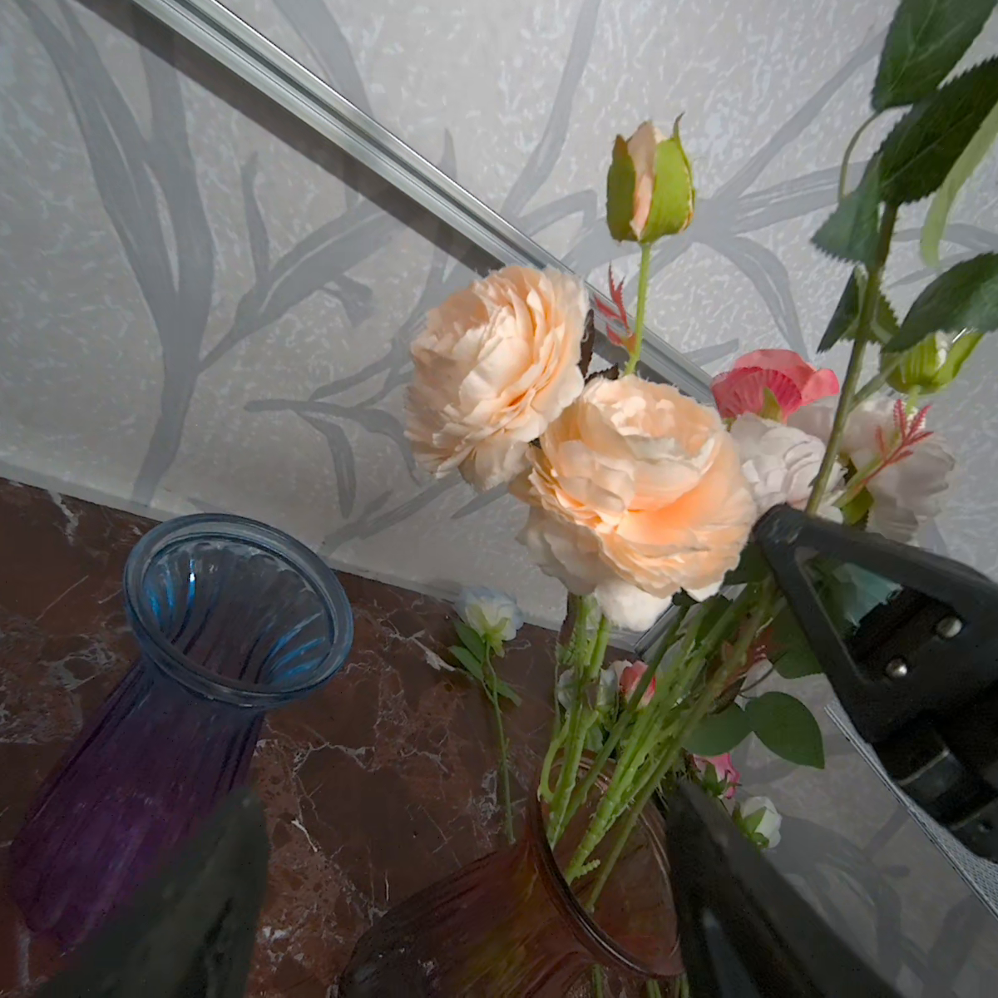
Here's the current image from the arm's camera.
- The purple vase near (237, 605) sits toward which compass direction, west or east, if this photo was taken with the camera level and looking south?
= east
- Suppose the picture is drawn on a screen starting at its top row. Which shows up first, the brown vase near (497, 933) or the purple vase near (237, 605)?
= the purple vase
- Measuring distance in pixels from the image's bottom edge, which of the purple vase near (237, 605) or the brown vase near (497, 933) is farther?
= the purple vase
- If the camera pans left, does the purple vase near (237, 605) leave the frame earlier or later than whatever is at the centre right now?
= later
